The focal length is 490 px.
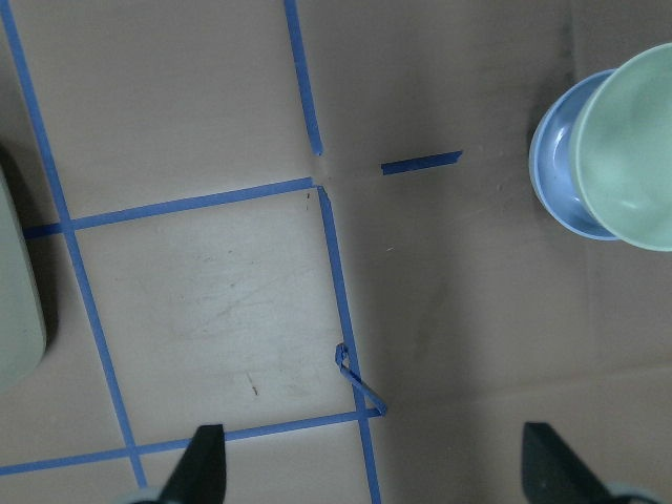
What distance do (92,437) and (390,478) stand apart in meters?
0.310

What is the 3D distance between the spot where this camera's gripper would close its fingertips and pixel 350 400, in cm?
34.3

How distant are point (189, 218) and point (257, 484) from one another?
0.287 meters

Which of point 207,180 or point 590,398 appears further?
point 590,398

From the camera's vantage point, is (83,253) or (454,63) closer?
(454,63)

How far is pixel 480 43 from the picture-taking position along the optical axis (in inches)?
16.58

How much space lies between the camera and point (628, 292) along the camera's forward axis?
0.469 meters

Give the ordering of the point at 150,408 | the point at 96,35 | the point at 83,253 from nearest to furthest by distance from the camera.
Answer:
1. the point at 96,35
2. the point at 83,253
3. the point at 150,408

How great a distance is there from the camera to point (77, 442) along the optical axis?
1.633ft

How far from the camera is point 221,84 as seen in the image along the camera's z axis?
0.426 m

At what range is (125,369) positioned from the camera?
0.481 meters

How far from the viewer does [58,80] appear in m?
0.424

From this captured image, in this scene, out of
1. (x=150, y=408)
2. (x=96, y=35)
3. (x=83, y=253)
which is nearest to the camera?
(x=96, y=35)

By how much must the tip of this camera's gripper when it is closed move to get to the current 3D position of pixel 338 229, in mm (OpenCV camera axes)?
(-14, -79, 293)

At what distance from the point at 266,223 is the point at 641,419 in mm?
430

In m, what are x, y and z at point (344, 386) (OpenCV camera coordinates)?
(0.004, 0.136, 0.487)

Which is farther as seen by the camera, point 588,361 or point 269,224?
point 588,361

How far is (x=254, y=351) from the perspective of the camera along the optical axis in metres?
0.478

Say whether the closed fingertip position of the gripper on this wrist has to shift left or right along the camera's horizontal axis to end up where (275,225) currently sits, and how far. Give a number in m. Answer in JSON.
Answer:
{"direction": "left", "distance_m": 0.072}

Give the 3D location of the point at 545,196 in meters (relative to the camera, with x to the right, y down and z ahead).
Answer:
(0.170, -0.045, 0.402)

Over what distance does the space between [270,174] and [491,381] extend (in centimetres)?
29.8

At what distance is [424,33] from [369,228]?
17.7 cm

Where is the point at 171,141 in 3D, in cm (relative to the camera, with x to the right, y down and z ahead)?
(-15.1, -9.9, 43.6)

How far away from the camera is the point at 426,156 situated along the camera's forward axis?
44.1 cm

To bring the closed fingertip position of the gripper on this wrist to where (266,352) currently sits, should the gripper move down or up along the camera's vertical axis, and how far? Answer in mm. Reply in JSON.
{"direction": "down", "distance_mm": 41}

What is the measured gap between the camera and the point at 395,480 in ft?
1.674

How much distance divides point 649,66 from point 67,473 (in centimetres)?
64.4
